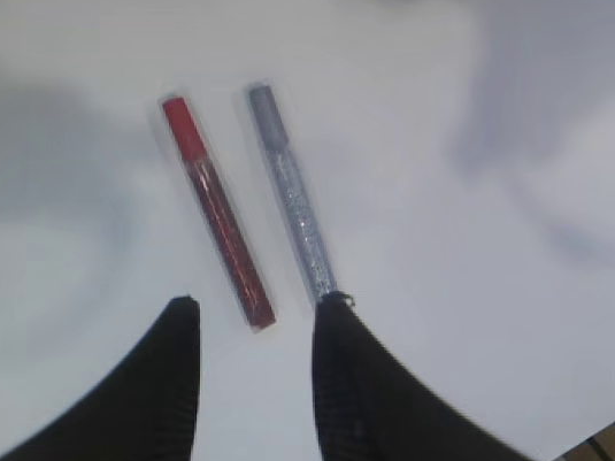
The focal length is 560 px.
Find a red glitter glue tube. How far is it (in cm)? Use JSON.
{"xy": [197, 162], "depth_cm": 29.6}
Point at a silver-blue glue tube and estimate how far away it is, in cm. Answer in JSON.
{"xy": [309, 246], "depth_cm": 30.8}
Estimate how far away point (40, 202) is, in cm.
29.1
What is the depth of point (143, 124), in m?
0.299
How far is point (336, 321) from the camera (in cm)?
10.4
